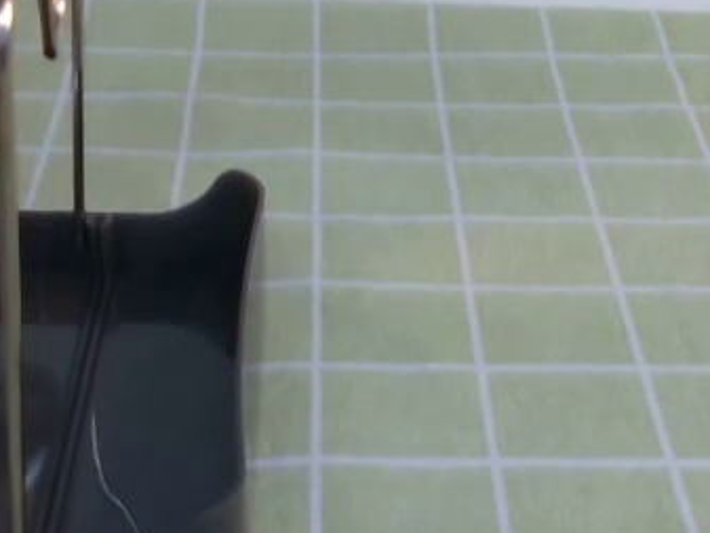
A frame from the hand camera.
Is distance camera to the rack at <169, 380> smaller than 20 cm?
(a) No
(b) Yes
(a)
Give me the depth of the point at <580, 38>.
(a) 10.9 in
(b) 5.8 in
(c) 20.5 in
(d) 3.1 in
(c)
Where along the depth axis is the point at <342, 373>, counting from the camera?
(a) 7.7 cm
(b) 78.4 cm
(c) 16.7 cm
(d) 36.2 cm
(d)
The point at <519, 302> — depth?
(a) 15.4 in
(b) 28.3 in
(a)
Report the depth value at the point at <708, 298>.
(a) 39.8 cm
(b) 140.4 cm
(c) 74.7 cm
(a)
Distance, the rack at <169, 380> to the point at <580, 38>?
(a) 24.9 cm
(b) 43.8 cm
(a)
